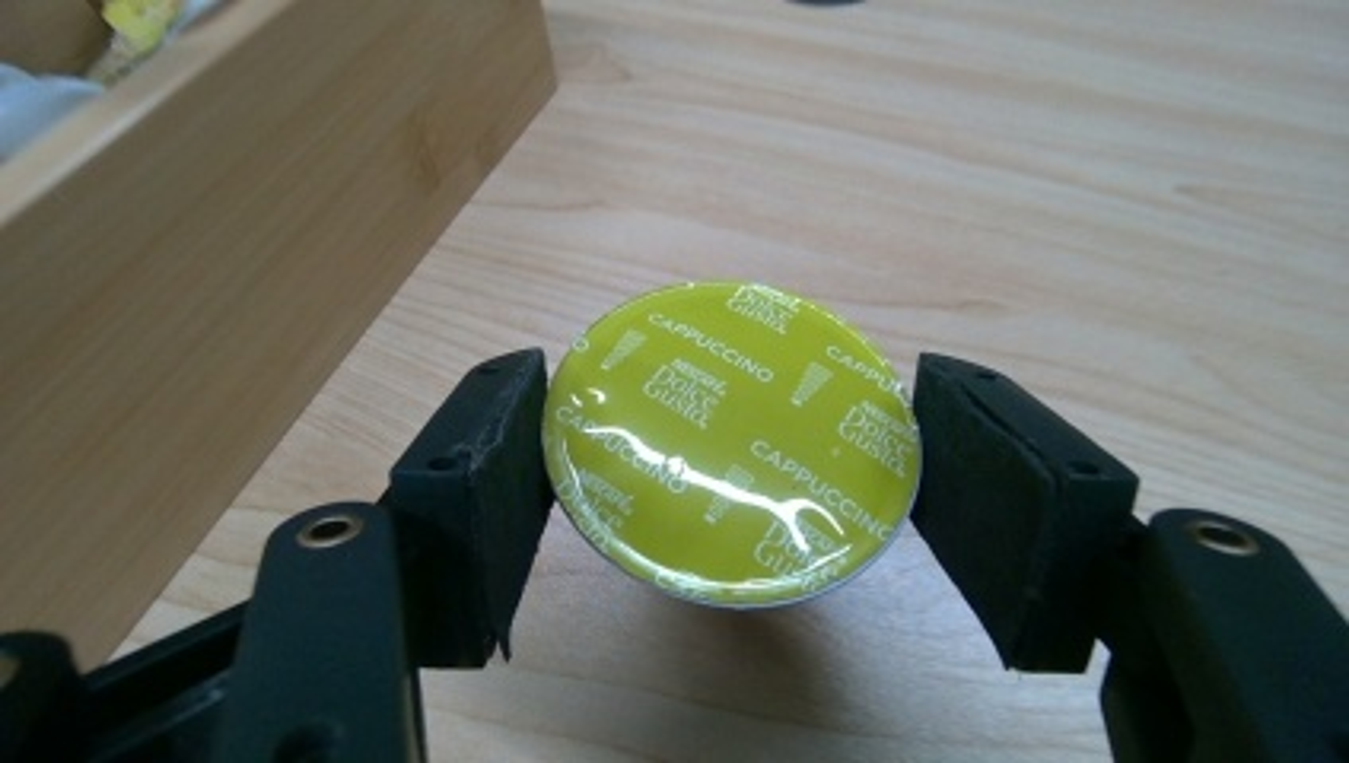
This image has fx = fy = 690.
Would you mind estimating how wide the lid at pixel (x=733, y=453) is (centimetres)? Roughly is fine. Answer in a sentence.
A grasp on the lid at pixel (x=733, y=453) requires a jaw opening of about 5 centimetres.
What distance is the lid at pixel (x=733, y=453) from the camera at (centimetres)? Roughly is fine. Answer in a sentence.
The camera sees the lid at pixel (x=733, y=453) at a depth of 8 centimetres.
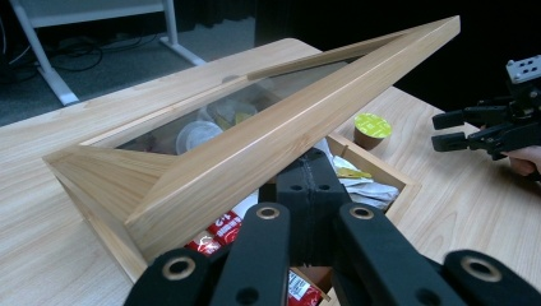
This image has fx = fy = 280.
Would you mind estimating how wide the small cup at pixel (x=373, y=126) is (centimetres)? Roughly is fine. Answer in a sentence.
A grasp on the small cup at pixel (x=373, y=126) requires a jaw opening of about 5 centimetres.
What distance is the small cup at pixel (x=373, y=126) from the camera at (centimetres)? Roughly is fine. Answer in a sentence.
The camera sees the small cup at pixel (x=373, y=126) at a depth of 38 centimetres.
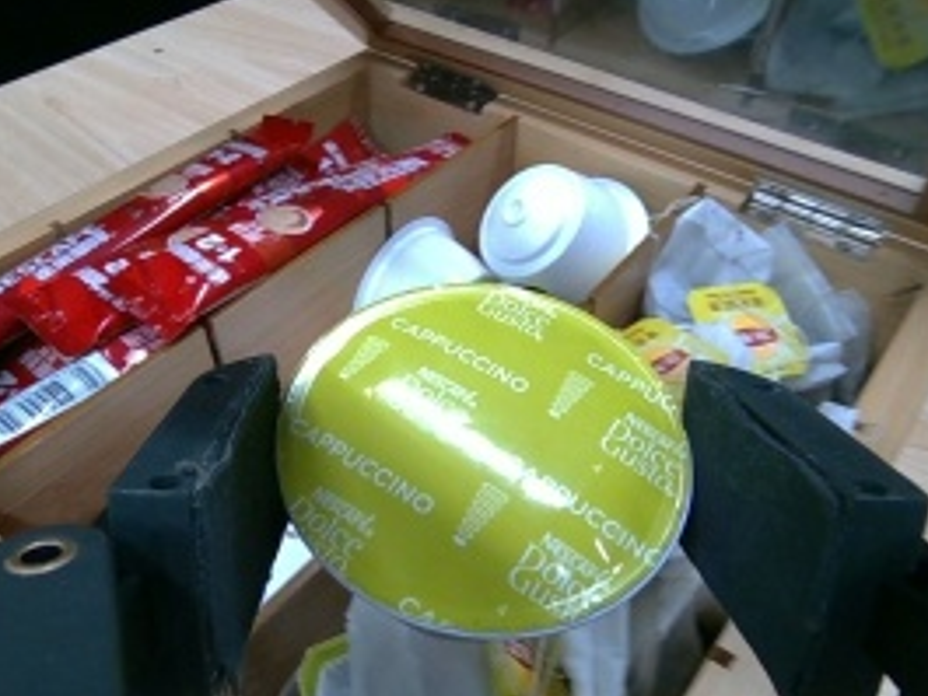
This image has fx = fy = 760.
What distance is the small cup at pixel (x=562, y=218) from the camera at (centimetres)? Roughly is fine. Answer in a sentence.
The camera sees the small cup at pixel (x=562, y=218) at a depth of 22 centimetres.
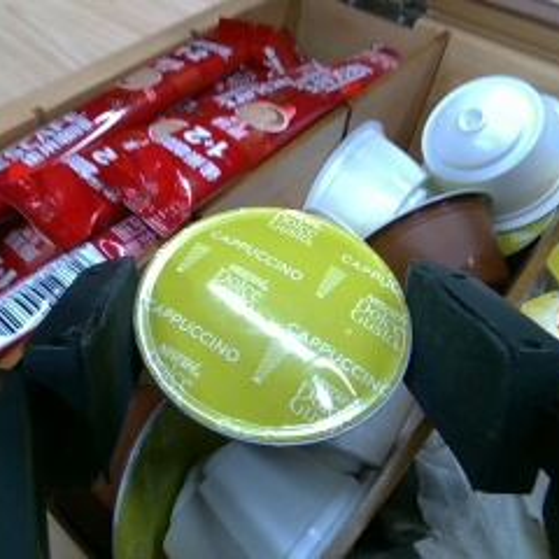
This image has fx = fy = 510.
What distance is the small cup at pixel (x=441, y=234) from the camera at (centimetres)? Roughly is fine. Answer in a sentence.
The camera sees the small cup at pixel (x=441, y=234) at a depth of 15 centimetres.
